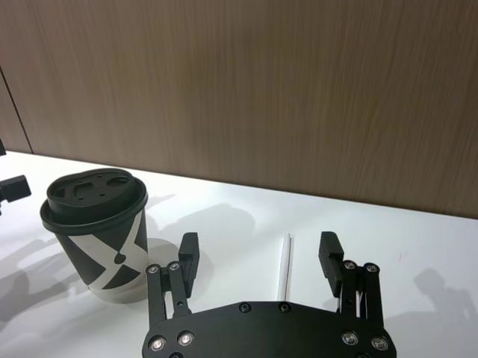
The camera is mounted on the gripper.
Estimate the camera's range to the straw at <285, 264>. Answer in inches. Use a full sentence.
The straw at <285, 264> has a depth from the camera of 12.6 in.
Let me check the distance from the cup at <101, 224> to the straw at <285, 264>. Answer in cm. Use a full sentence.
The Euclidean distance from the cup at <101, 224> to the straw at <285, 264> measures 19.1 cm.
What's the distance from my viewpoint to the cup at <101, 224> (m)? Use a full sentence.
From the lens, the cup at <101, 224> is about 0.234 m away.
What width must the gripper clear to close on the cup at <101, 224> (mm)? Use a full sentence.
The width of the cup at <101, 224> is 79 mm.
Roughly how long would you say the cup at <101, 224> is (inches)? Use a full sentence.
The actual length of the cup at <101, 224> is close to 4.7 in.
